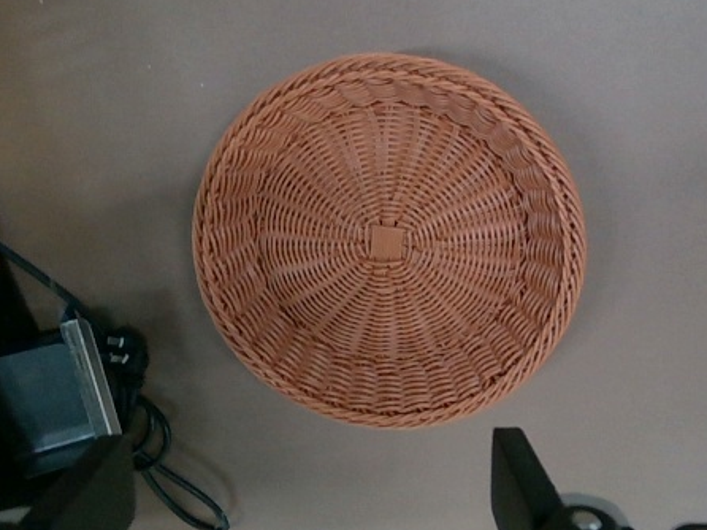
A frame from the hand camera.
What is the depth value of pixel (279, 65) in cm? 47.4
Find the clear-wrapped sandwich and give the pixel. Not in this picture
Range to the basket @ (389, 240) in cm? 49.8
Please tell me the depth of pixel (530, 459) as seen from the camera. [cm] 12.9
